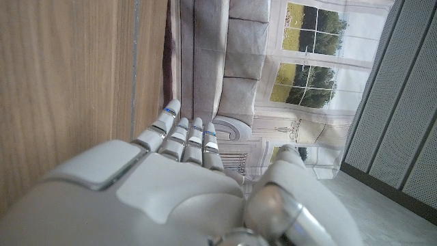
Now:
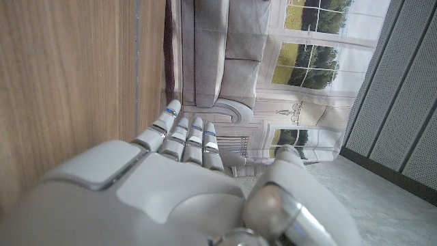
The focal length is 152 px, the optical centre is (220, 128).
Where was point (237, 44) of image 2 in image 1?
[236, 63]
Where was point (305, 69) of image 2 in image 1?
[303, 88]
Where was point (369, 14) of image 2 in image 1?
[364, 36]
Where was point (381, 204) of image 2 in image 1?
[383, 225]
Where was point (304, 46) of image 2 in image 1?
[302, 66]
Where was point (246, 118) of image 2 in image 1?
[244, 135]
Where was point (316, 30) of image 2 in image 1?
[313, 51]
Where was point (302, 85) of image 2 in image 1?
[300, 104]
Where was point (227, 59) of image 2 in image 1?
[225, 77]
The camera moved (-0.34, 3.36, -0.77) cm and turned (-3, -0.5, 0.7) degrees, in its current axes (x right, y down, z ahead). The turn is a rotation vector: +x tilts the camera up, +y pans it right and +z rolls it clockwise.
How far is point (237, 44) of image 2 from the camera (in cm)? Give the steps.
Same point in image 1: (236, 63)
Lens distortion: small, but non-square pixels can throw off triangulation
Depth by eye ≈ 58.3 cm
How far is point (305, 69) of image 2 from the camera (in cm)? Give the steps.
Same point in image 1: (303, 88)
Lens distortion: small, but non-square pixels can throw off triangulation
Depth by eye ≈ 60.7 cm
